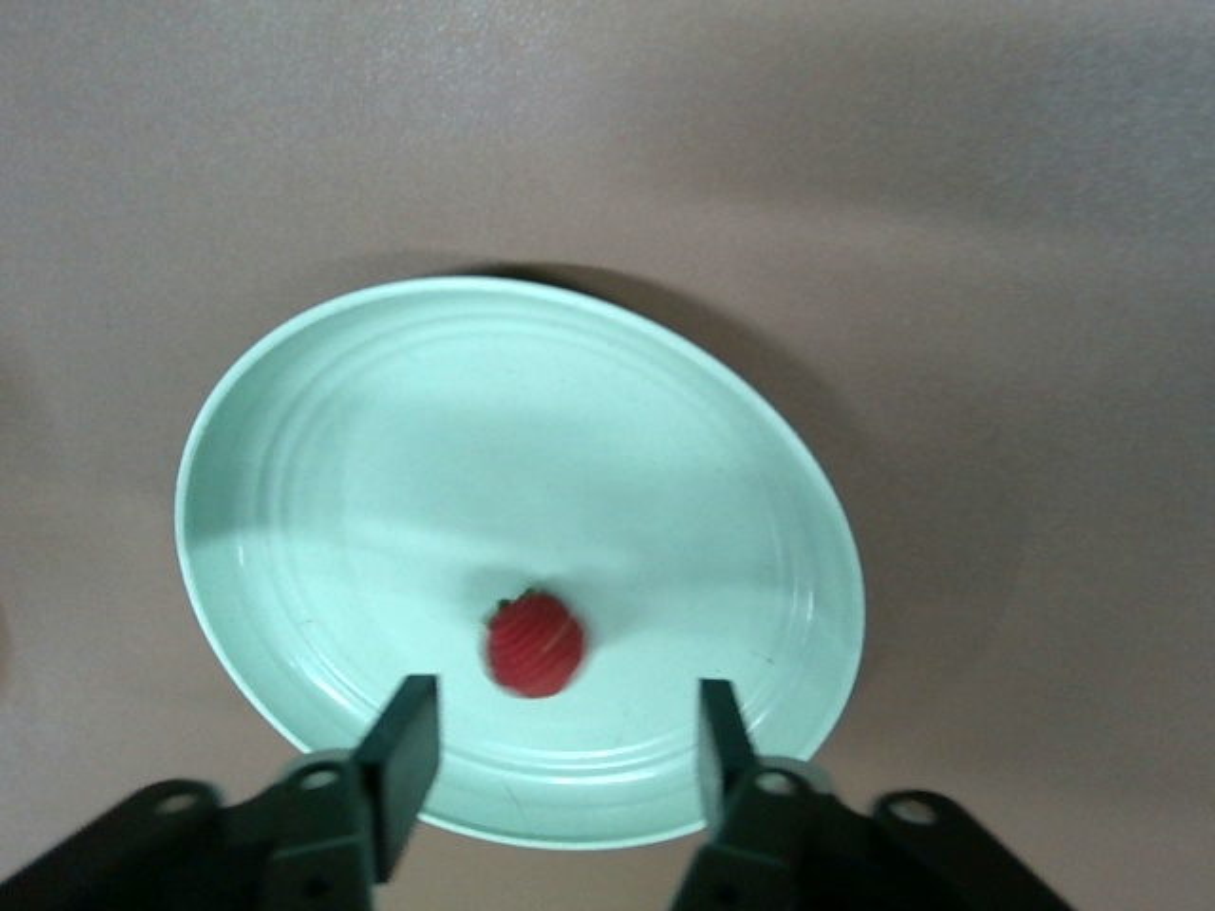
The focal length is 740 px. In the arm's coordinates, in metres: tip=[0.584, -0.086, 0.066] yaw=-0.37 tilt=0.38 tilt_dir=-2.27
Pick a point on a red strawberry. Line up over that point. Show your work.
Red strawberry: at (538, 636)
Going straight down, the gripper lands at: (607, 572)
Offset right in the picture ≈ -0.020 m
Offset up in the picture ≈ -0.016 m
Picture right, in the arm's axes = (cos(yaw), sin(yaw)) = (cos(-0.37), sin(-0.37)) = (0.932, -0.362)
Picture up, in the arm's axes = (-sin(yaw), cos(yaw)) = (0.362, 0.932)
Move = offset right * picture right + offset up * picture up = -0.020 * (0.932, -0.362) + (-0.016) * (0.362, 0.932) = (-0.024, -0.008) m
New position = tip + move = (0.584, -0.086) + (-0.024, -0.008) = (0.560, -0.094) m
Distance to move = sqrt((-0.024)^2 + (-0.008)^2) = 0.025 m
Lined up to begin with (within 0.02 m)? 0.025 >= 0.02, so no
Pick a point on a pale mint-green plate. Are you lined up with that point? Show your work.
Pale mint-green plate: at (431, 446)
Going straight down, the gripper lands at: (607, 572)
Offset right in the picture ≈ -0.051 m
Offset up in the picture ≈ 0.040 m
Picture right, in the arm's axes = (cos(yaw), sin(yaw)) = (cos(-0.37), sin(-0.37)) = (0.932, -0.362)
Picture up, in the arm's axes = (-sin(yaw), cos(yaw)) = (0.362, 0.932)
Move = offset right * picture right + offset up * picture up = -0.051 * (0.932, -0.362) + 0.040 * (0.362, 0.932) = (-0.033, 0.056) m
New position = tip + move = (0.584, -0.086) + (-0.033, 0.056) = (0.551, -0.030) m
Distance to move = sqrt((-0.033)^2 + 0.056^2) = 0.065 m
Lined up (within 0.02 m)? 0.065 >= 0.02, so no
